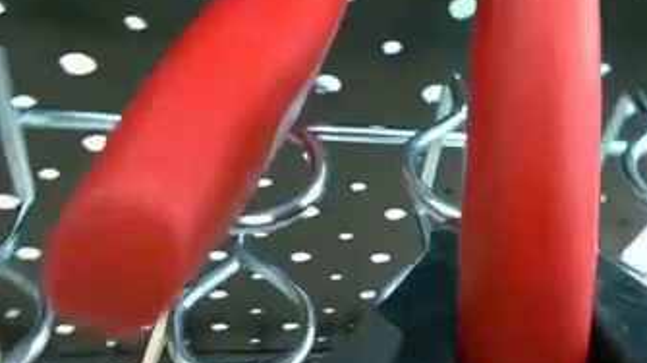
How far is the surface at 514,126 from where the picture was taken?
0.060 meters

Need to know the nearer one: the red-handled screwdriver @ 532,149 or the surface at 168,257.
the red-handled screwdriver @ 532,149

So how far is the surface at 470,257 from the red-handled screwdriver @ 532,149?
0.014 meters

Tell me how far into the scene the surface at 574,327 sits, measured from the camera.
0.066 meters

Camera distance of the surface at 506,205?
0.062 meters

